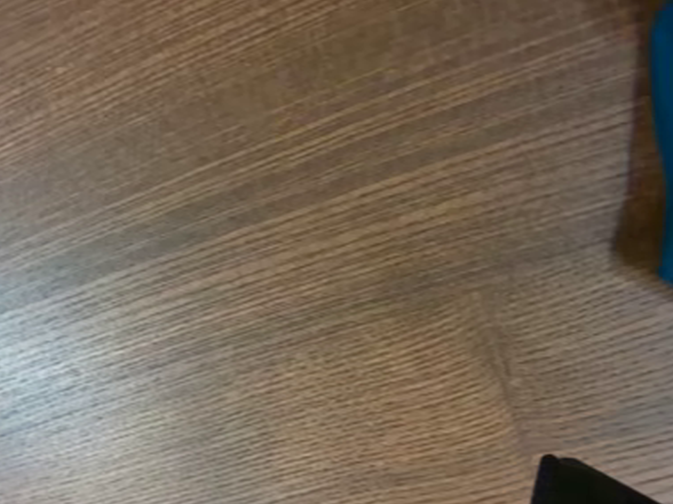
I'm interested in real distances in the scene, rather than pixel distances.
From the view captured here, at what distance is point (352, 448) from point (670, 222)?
0.393 feet

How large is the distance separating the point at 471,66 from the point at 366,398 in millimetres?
115

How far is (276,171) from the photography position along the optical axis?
0.654 feet

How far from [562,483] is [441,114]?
0.132 m

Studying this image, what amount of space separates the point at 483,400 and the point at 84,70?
183mm

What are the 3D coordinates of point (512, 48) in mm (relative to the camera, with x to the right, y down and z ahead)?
(56, -65, 194)

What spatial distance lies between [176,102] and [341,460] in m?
0.138

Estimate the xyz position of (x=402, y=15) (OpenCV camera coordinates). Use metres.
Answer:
(0.021, -0.078, 0.197)

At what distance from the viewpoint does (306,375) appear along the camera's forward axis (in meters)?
0.198

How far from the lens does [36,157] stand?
0.677 ft

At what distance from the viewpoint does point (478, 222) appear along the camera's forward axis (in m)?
0.194

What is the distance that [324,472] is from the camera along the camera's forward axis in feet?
0.646

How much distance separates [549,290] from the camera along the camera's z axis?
19.2 centimetres

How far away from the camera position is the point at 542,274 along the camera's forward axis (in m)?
0.192

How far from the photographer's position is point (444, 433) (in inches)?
7.63

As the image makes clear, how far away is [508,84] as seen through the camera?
0.194 m

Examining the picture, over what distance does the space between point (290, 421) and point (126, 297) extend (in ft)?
0.243

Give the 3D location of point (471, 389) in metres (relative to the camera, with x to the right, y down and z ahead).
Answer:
(0.044, 0.045, 0.194)
